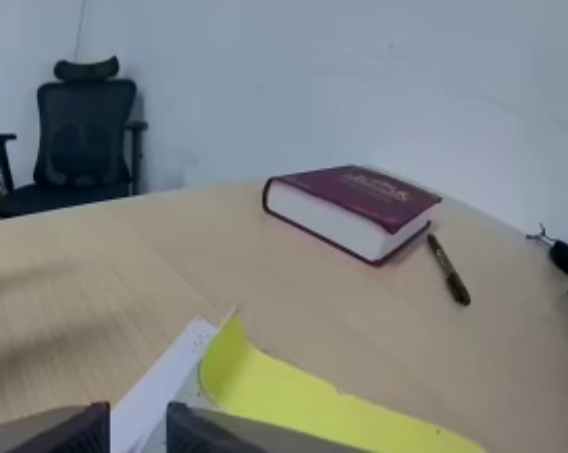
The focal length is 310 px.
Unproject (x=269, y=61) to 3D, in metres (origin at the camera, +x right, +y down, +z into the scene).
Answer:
(-0.016, -0.503, 0.952)

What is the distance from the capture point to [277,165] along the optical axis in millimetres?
1030

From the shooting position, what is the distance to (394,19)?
71.4cm

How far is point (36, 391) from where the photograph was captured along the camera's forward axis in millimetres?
111

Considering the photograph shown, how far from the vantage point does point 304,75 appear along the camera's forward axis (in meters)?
0.896

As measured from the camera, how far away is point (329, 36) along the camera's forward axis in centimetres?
82.0

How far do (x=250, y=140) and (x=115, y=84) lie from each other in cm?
81.9

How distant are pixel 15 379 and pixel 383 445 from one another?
0.632 feet

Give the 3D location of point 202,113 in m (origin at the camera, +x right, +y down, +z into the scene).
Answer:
(-0.291, -0.450, 1.193)

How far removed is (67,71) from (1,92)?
37.6 centimetres

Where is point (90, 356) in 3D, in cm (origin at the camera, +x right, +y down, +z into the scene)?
(-10.3, 7.5, 14.4)

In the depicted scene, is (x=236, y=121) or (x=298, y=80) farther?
(x=236, y=121)

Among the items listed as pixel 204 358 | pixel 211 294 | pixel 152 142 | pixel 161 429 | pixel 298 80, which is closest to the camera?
pixel 161 429

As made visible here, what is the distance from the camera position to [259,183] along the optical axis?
0.504m

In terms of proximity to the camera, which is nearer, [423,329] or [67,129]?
[423,329]

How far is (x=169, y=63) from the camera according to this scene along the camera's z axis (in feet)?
4.081

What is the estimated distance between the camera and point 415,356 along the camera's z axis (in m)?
0.231

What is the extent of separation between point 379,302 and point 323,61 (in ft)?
2.477

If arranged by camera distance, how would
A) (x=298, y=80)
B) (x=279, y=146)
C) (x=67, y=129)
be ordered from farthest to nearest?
(x=67, y=129) → (x=279, y=146) → (x=298, y=80)

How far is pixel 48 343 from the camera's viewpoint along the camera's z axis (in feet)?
0.455

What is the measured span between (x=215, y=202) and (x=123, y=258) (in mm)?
178

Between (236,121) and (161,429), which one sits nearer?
(161,429)

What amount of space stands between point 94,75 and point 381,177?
57.48 inches
